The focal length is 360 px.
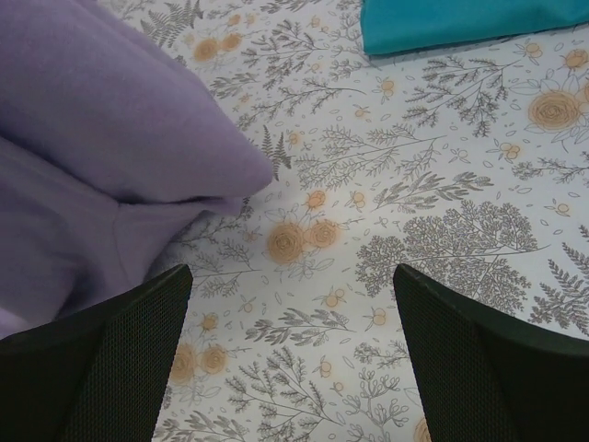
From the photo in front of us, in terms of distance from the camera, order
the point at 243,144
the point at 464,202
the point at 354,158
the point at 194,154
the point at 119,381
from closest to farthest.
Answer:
the point at 119,381 → the point at 194,154 → the point at 243,144 → the point at 464,202 → the point at 354,158

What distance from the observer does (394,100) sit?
382mm

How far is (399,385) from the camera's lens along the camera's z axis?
30.7cm

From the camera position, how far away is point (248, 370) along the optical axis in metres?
0.36

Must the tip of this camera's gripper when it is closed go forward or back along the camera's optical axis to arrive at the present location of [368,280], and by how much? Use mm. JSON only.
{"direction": "forward", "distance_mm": 191}

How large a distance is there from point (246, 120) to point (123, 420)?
396 mm

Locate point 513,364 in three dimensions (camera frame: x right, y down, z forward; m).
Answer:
(0.041, 0.026, 0.067)

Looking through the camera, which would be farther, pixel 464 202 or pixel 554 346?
pixel 464 202

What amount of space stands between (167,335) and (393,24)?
376mm

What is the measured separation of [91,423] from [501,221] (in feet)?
1.08

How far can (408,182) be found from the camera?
1.156 ft

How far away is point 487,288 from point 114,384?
0.30 m

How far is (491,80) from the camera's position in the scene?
351mm

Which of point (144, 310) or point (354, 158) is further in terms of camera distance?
point (354, 158)

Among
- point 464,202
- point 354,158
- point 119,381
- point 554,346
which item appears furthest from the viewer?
point 354,158

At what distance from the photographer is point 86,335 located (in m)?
0.08

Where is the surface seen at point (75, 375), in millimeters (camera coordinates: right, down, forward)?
(-44, 30, 71)

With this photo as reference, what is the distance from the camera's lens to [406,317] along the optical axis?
132 millimetres

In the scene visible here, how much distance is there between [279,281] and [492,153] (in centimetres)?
23.8

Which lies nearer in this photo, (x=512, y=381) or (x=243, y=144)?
(x=512, y=381)

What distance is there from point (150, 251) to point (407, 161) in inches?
11.03

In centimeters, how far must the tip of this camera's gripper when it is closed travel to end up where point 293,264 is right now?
22.2

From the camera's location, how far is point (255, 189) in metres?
0.34

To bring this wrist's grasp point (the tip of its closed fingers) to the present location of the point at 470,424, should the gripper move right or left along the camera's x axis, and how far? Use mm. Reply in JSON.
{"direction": "right", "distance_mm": 43}

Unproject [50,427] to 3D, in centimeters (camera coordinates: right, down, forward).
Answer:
(-4.6, 3.8, 6.8)

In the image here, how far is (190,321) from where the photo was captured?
0.39 m

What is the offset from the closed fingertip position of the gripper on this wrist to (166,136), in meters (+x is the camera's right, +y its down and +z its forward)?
(-0.091, -0.082, 0.109)
